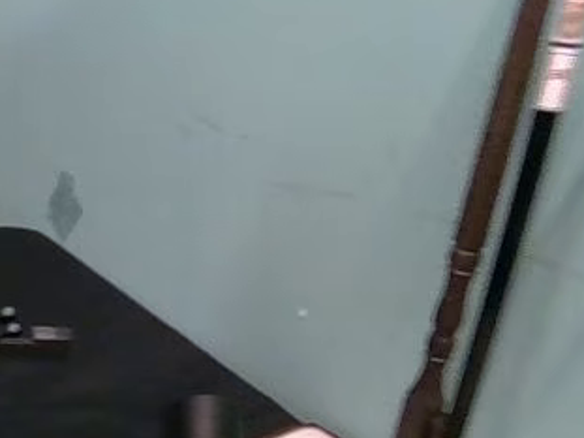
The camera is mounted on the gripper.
distance camera to the spot at pixel (346, 435) (centimetres) = 51.7
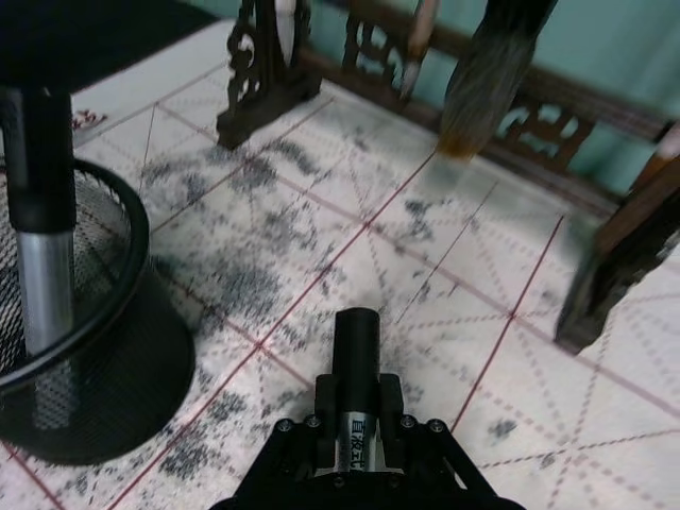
distance camera to the spot at pixel (522, 481) (centimetres) = 18.5
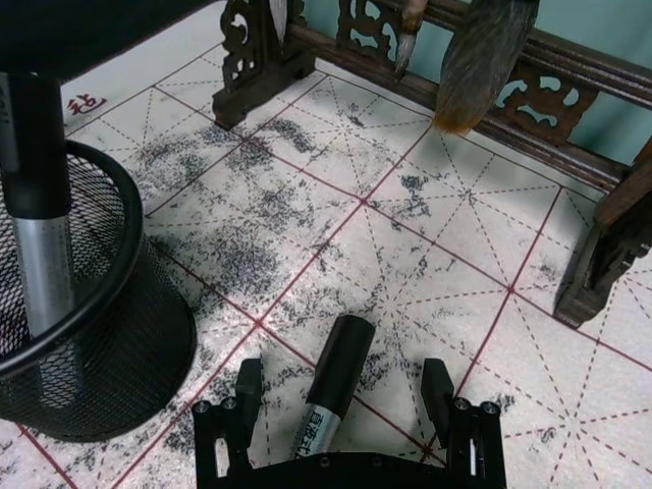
distance camera to the spot at pixel (122, 307) (centimetres) = 12.8
